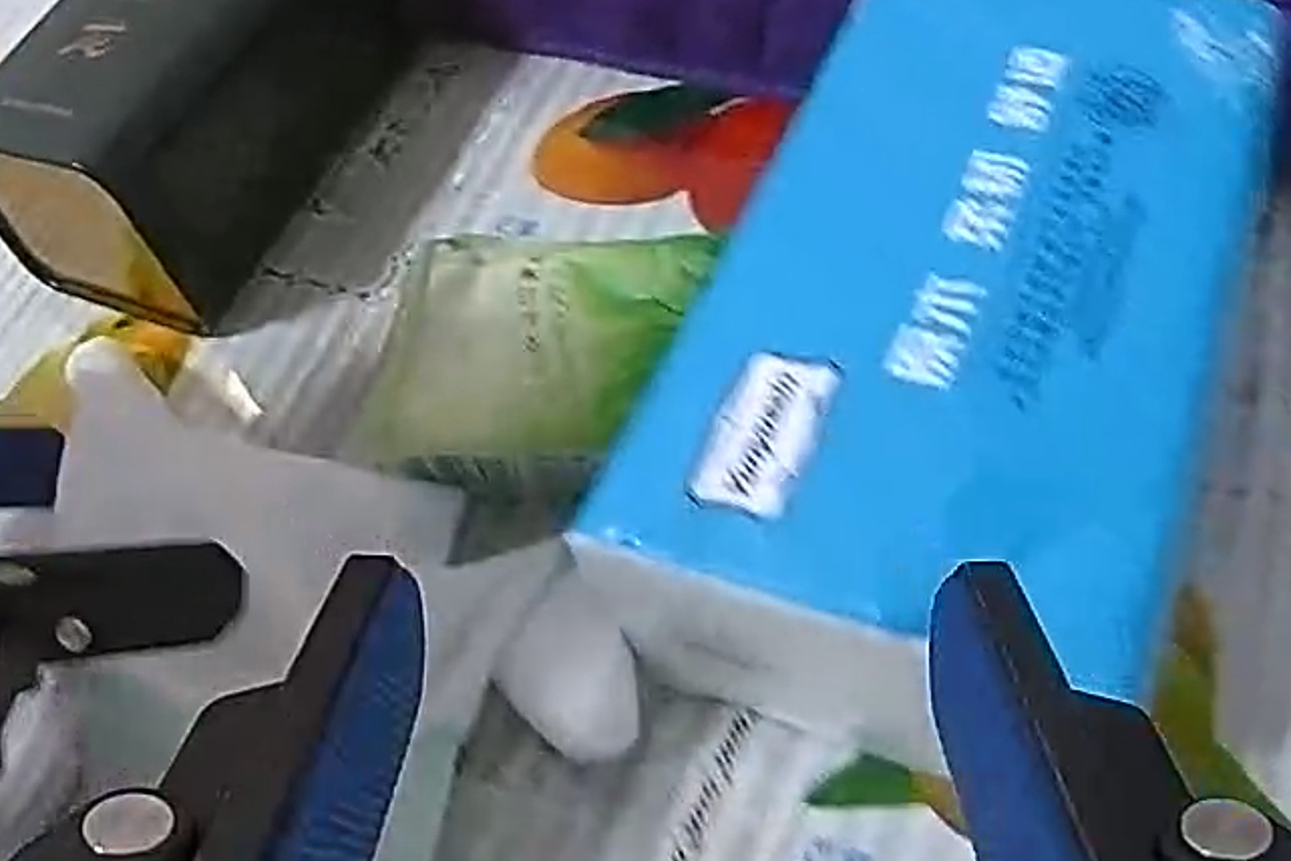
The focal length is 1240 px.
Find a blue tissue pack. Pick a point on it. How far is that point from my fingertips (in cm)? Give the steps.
Where the fingertips would meet: at (689, 612), depth: about 12.9 cm
Blue tissue pack: at (958, 332), depth: about 18.7 cm
Forward = object depth - fingertip depth = 18.7 - 12.9 = 5.8 cm
Right of the fingertips: about 4.2 cm
Down from the fingertips: about -2.7 cm
Total distance = sqrt(forward^2 + right^2 + down^2) = sqrt(5.8^2 + 4.2^2 + (-2.7)^2) = 7.7 cm
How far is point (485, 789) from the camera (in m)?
0.21
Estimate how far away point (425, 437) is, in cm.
24.0
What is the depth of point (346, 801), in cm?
9.0
